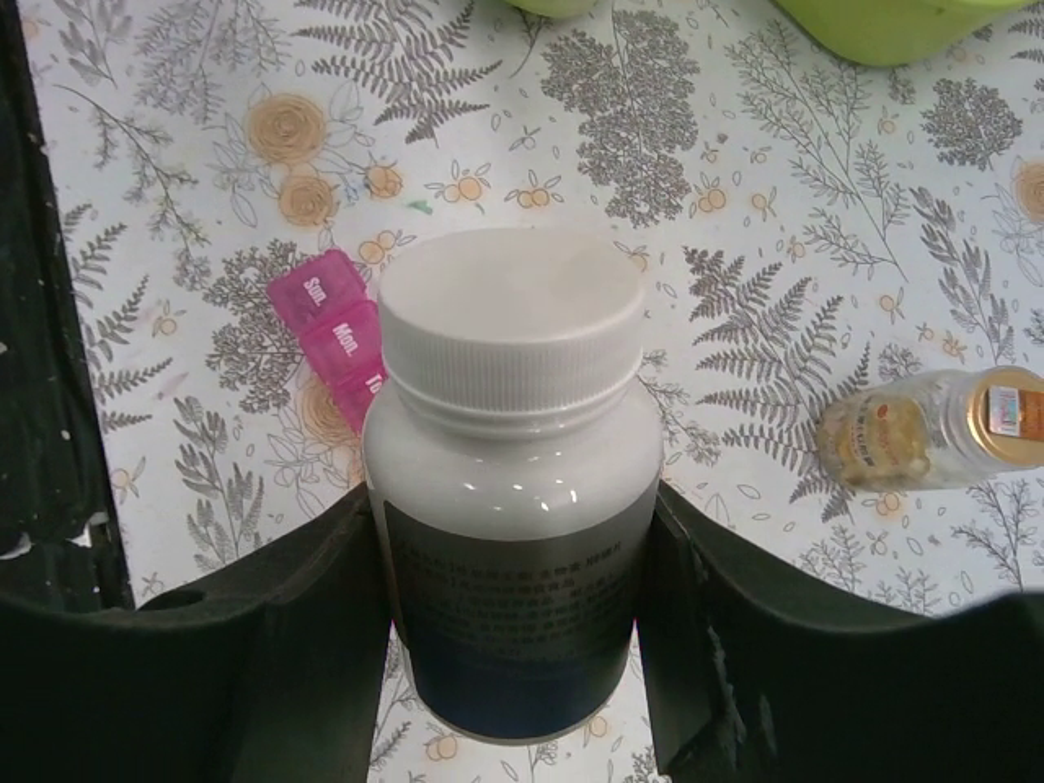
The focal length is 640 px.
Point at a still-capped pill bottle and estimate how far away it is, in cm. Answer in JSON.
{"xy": [513, 444], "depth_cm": 8.9}
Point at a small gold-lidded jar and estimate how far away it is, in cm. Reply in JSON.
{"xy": [948, 428], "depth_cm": 24.3}
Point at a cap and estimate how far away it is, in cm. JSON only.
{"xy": [513, 322], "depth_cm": 8.1}
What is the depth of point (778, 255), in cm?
34.1
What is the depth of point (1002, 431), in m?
0.23
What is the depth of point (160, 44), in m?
0.33
